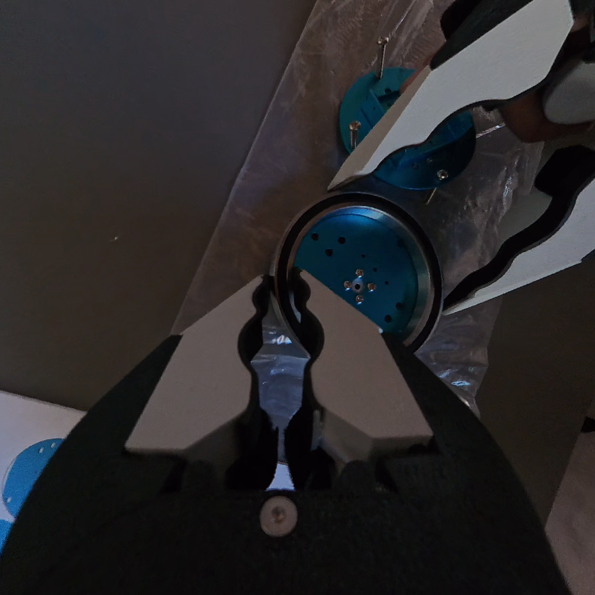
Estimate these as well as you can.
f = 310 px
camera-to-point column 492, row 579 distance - 43 millimetres.
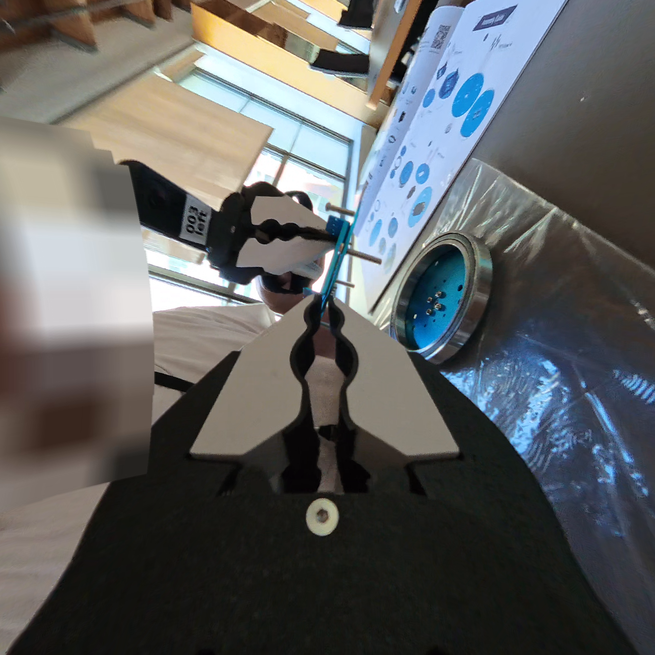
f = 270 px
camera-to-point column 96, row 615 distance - 39 millimetres.
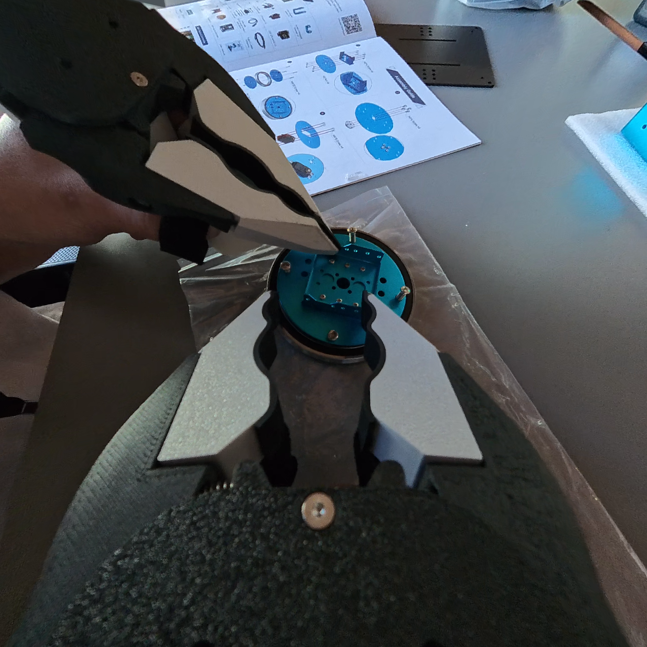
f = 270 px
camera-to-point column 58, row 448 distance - 151 millimetres.
